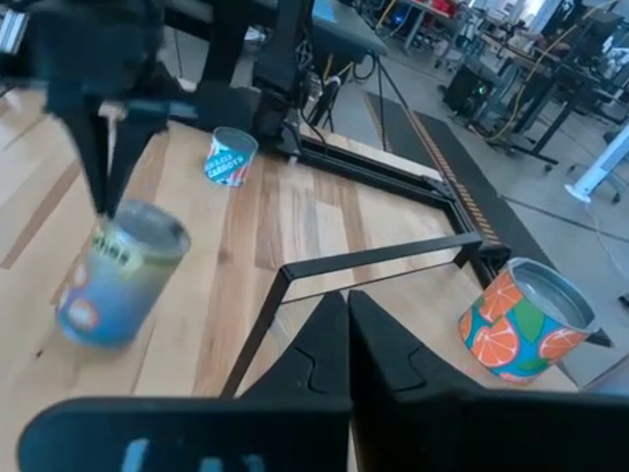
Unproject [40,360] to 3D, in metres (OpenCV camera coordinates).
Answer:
(-0.212, 0.096, 0.318)

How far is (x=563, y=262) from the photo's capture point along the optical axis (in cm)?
344.0

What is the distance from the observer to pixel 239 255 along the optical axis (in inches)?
19.85

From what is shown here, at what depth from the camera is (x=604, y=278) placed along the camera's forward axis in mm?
3540

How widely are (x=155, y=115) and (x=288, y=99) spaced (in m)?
0.414

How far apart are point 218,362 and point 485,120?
5.871m

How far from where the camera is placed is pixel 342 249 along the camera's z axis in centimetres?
60.1

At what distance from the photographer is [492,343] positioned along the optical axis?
28.4cm

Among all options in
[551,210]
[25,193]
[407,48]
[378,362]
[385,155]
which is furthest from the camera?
[407,48]

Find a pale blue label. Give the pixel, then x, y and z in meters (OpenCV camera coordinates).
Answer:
(120, 284), at (-0.142, 0.036, 0.307)

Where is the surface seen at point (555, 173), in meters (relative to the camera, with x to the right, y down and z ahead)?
(2.943, -0.759, 5.364)

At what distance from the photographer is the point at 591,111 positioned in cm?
520.2

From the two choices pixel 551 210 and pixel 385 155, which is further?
pixel 551 210

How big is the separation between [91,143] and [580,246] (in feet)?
14.358

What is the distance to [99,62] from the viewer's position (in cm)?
24.5

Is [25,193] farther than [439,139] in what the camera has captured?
No

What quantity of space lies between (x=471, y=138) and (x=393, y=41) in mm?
2049

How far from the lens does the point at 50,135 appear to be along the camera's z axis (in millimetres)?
542
